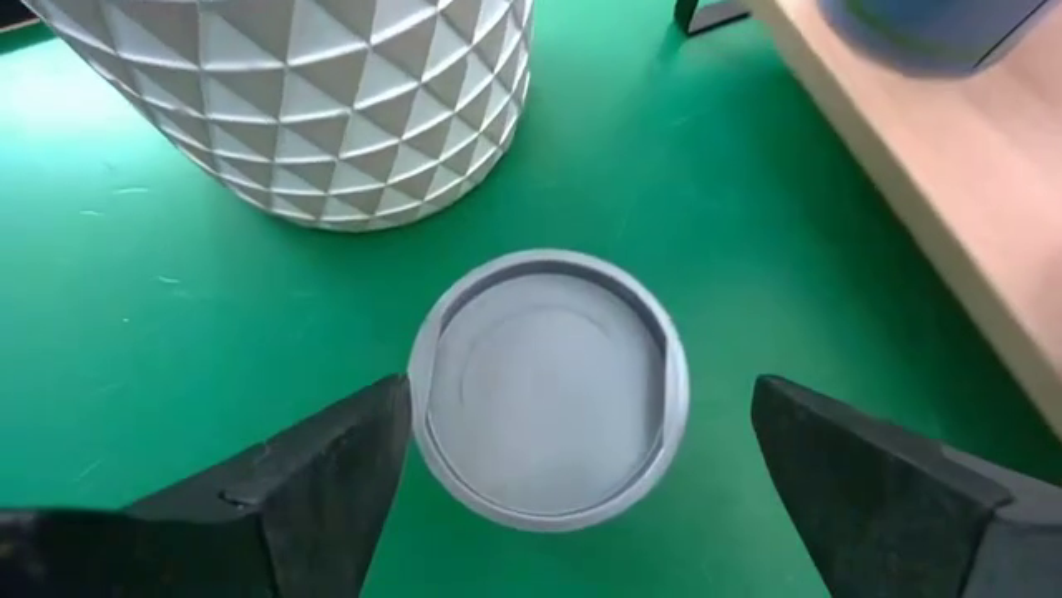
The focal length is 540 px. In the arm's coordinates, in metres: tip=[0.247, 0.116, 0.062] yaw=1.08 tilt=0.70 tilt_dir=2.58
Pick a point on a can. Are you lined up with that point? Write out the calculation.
Can: at (551, 387)
Where the gripper would land if lowered straight down: (577, 407)
Offset right in the image: about -0.006 m
Offset up in the image: about 0.005 m
Image right, in the arm's axes = (cos(yaw), sin(yaw)) = (cos(1.08), sin(1.08)) = (0.471, 0.882)
Image up, in the arm's axes = (-sin(yaw), cos(yaw)) = (-0.882, 0.471)
Move = offset right * image right + offset up * image up = -0.006 * (0.471, 0.882) + 0.005 * (-0.882, 0.471) = (-0.007, -0.003) m
Goal = tip + move = (0.247, 0.116) + (-0.007, -0.003) = (0.240, 0.113) m
Length of the move = sqrt((-0.007)^2 + (-0.003)^2) = 0.008 m
Lined up (within 0.02 m)? 0.008 < 0.02, so yes
